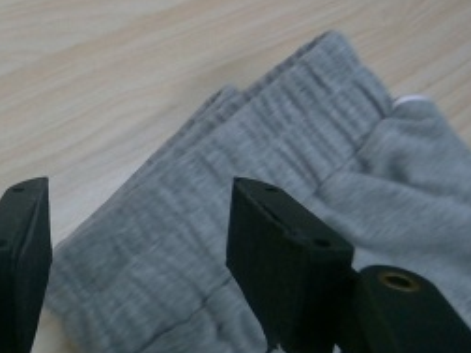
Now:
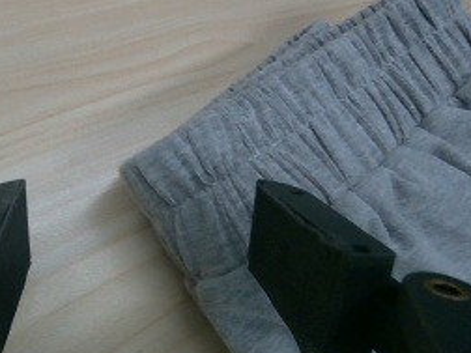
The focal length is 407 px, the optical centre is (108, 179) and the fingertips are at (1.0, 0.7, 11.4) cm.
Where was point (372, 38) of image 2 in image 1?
[269, 109]
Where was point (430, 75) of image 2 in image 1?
[329, 139]
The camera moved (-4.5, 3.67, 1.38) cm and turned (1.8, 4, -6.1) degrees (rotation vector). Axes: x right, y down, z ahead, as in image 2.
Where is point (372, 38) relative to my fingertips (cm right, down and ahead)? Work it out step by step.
In image 1: (269, 109)
Lens distortion: small
Without the rotation = (269, 109) rotated by (-1.8, -4, 6.1) degrees = (242, 139)
Parallax in x = 242 - 372 = -130 px
Pixels from centre = 242 - 108 = 134 px
Depth = (focal length · move right - pixels from centre · move ahead) / parallax = (407 · (-4.5) - 134 · 1.38) / (-130) = (-1831.5 - 184.92) / (-130) = -2016.42 / (-130) = 15.5 cm
Right of the camera ≈ 10.2 cm
Down from the camera ≈ -5.5 cm
Offset = (right, down, depth) - fingertips = (10.2, -5.5, 15.5) - (1.0, 0.7, 11.4) = (9.2, -6.2, 4.1) cm
Would closing now pinch that exact spot? no
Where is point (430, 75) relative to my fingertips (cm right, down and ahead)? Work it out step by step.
In image 1: (329, 139)
Lens distortion: small
Without the rotation = (329, 139) rotated by (-1.8, -4, 6.1) degrees = (295, 174)
Parallax in x = 295 - 430 = -135 px
Pixels from centre = 295 - 108 = 187 px
Depth = (focal length · move right - pixels from centre · move ahead) / parallax = (407 · (-4.5) - 187 · 1.38) / (-135) = (-1831.5 - 258.06) / (-135) = -2089.56 / (-135) = 15.5 cm
Right of the camera = (x - centre x) · depth / focal length = (430 - 108) · 15.5 / 407 = 12.3 cm
Down from the camera = (y - centre y) · depth / focal length = (75 - 179) · 15.5 / 407 = -4.0 cm
Offset = (right, down, depth) - fingertips = (12.3, -4.0, 15.5) - (1.0, 0.7, 11.4) = (11.3, -4.7, 4.1) cm
Would closing now pinch that exact spot? no
